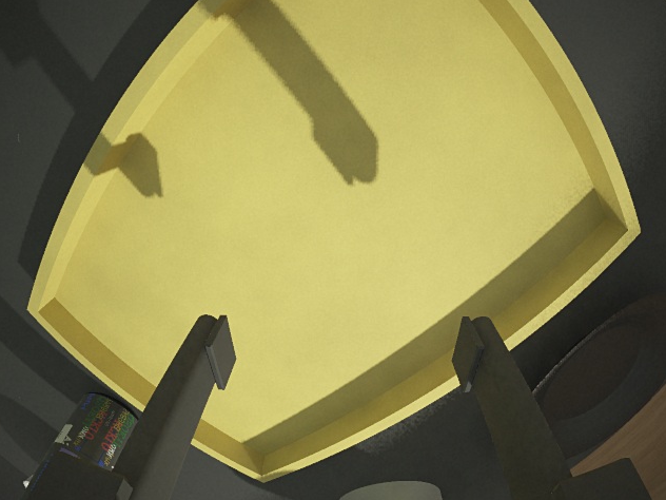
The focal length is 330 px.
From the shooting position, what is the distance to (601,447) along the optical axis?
307 millimetres

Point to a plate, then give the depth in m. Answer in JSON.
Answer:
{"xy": [608, 375], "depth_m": 0.161}

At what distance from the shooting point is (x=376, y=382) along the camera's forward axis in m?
0.156

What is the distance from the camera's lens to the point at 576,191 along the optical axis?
0.376 ft

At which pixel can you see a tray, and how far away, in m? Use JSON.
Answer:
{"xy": [332, 210], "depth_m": 0.121}

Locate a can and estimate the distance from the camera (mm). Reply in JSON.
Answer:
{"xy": [92, 434], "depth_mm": 143}

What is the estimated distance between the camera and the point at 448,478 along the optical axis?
20.8 cm

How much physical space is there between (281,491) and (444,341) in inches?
7.43

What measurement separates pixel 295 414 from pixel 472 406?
10.3 cm

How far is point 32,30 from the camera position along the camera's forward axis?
0.086 metres

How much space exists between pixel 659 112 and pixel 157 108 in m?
0.227

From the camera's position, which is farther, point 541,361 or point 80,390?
point 80,390

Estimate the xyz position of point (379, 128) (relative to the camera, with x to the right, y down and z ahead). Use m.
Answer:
(0.016, -0.042, 0.108)

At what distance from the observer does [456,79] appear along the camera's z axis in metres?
0.100

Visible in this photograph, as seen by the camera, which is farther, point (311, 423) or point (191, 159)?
point (311, 423)

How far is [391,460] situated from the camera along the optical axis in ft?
0.632

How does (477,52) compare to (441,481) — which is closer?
(477,52)

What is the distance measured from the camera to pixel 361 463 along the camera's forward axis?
0.636 ft

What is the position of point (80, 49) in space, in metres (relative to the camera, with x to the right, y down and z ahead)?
(-0.107, -0.085, 0.094)

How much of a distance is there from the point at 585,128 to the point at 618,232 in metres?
0.053
